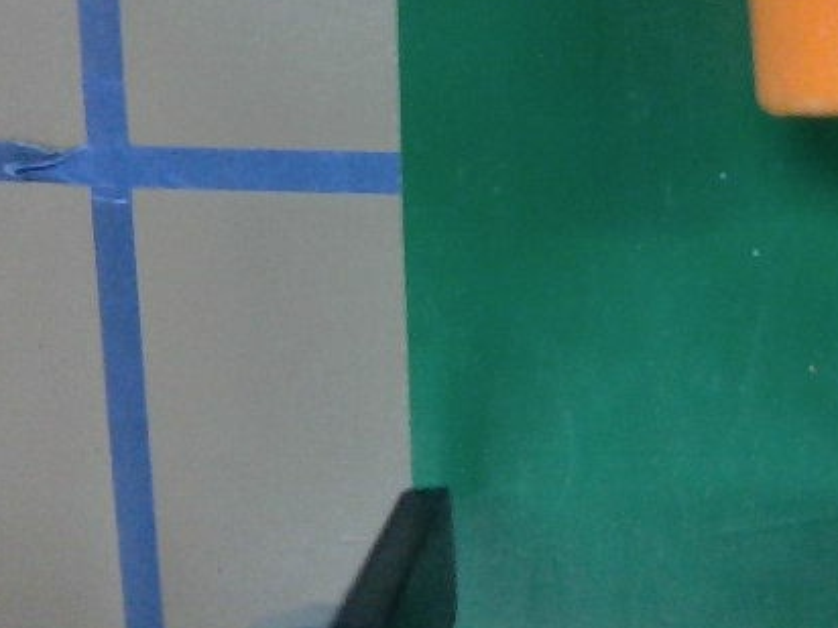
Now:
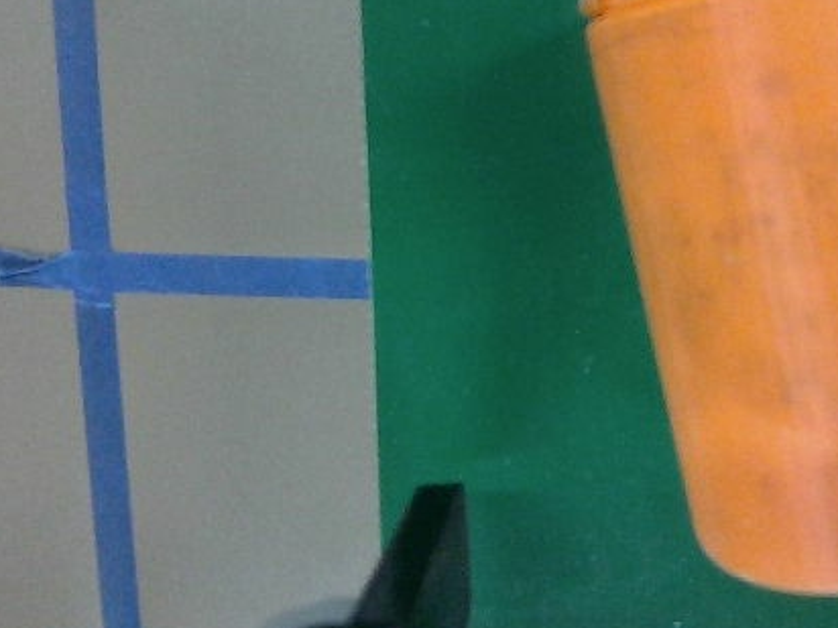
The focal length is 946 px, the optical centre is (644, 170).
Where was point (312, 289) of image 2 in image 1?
[335, 184]
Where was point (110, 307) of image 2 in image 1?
[127, 204]
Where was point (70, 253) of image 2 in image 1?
[85, 147]
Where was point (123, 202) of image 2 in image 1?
[141, 93]
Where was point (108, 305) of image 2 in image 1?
[125, 202]
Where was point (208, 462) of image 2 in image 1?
[227, 367]
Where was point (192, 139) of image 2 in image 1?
[212, 26]
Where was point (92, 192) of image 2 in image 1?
[109, 83]
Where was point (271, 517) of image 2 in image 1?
[292, 425]
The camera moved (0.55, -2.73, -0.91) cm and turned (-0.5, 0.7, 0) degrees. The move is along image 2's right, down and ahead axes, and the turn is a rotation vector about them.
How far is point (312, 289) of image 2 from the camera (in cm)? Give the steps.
In image 1: (335, 184)
Lens distortion: small
Without the rotation = (335, 184) rotated by (0.5, -0.7, 0) degrees = (322, 176)
Parallax in y = 176 − 289 = -113 px
Pixels from centre = 176 − 170 = 6 px
Depth = (focal length × move down − pixels from centre × move ahead) ÷ parallax = (946 × (-2.73) − 6 × (-0.91)) ÷ (-113) = (-2582.58 − (-5.46)) ÷ (-113) = -2577.12 ÷ (-113) = 22.8 cm
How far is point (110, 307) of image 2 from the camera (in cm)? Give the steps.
In image 1: (127, 204)
Lens distortion: small
Without the rotation = (127, 204) rotated by (0.5, -0.7, 0) degrees = (112, 196)
Parallax in y = 196 − 307 = -111 px
Pixels from centre = 196 − 170 = 26 px
Depth = (focal length × move down − pixels from centre × move ahead) ÷ parallax = (946 × (-2.73) − 26 × (-0.91)) ÷ (-111) = (-2582.58 − (-23.66)) ÷ (-111) = -2558.92 ÷ (-111) = 23.1 cm
